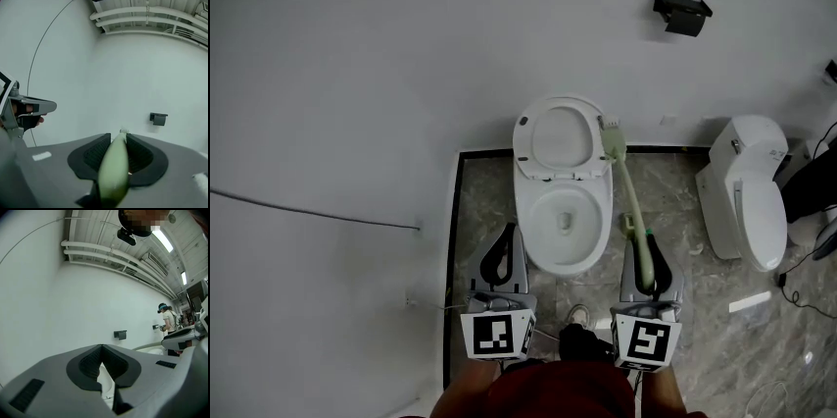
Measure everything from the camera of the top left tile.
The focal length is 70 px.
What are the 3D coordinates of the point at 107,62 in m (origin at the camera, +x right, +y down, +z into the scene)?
(0.032, -0.649, 1.018)

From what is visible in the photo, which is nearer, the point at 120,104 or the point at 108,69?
the point at 120,104

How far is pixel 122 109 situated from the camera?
84.5 centimetres

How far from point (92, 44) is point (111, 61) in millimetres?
583

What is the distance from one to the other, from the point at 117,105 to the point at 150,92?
436 millimetres

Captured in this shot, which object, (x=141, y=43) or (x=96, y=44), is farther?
(x=96, y=44)

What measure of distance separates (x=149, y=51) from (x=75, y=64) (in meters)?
1.133

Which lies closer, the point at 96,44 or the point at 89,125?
the point at 89,125

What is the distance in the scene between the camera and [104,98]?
954mm

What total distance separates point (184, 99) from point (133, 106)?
27.16 inches

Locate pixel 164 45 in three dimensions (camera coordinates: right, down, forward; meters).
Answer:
(0.968, -0.989, 0.661)

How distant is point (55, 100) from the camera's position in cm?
75.2

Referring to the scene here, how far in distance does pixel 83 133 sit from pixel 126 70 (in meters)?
1.114

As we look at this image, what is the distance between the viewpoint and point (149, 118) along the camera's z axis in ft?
2.297

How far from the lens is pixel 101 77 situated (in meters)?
1.018

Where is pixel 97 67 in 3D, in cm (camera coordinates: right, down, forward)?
(-12.2, -58.7, 107.6)

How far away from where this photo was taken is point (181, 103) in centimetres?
54.3

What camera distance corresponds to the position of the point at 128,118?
800 millimetres

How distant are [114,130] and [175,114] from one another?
2.594 feet

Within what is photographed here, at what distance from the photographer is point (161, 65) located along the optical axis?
686mm

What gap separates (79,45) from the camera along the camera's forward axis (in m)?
0.869
